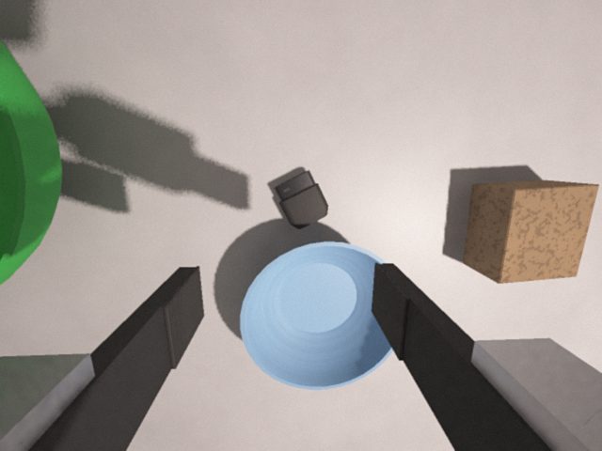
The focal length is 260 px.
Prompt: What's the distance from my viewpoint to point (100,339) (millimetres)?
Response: 215 mm

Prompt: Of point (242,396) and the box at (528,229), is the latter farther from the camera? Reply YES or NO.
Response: NO

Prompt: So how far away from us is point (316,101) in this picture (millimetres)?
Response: 184 mm

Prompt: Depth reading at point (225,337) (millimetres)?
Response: 225 mm

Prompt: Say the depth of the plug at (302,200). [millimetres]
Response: 189 mm

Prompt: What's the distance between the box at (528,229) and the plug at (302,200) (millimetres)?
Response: 159 mm

